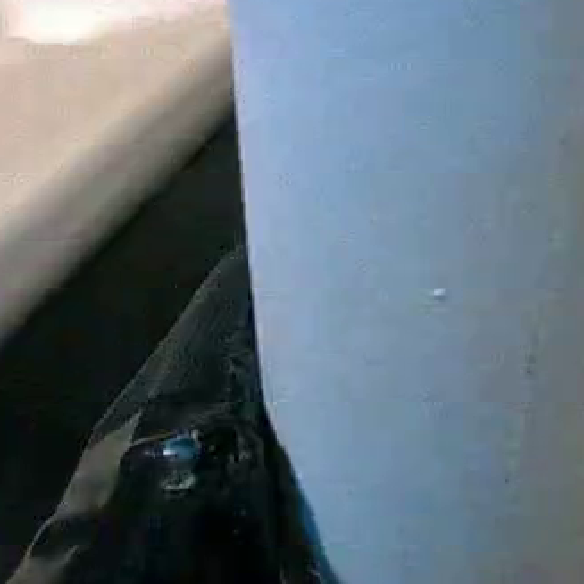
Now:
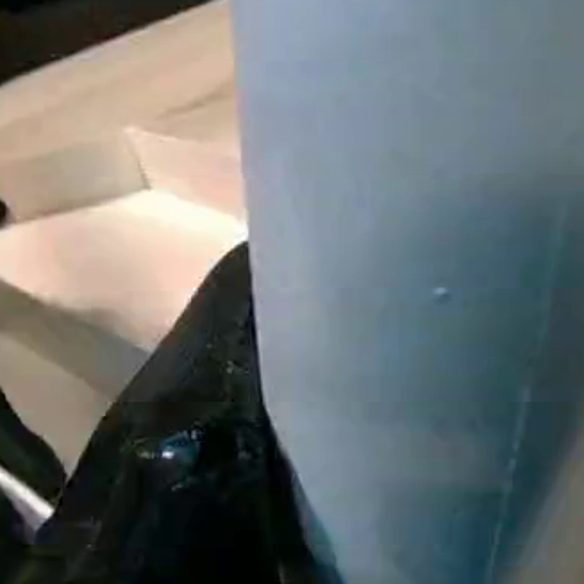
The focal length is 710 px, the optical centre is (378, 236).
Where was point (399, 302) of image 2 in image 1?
moved
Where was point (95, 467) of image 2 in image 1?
on the gripper
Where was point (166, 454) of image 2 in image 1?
on the gripper
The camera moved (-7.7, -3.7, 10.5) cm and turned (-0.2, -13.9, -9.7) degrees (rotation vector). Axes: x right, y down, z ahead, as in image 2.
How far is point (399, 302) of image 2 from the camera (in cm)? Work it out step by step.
In image 1: it moved, so can't triangulate
Depth: about 5.6 cm
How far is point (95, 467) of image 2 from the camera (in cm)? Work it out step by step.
In image 1: it moves with the camera, so can't triangulate
Depth: about 6.2 cm
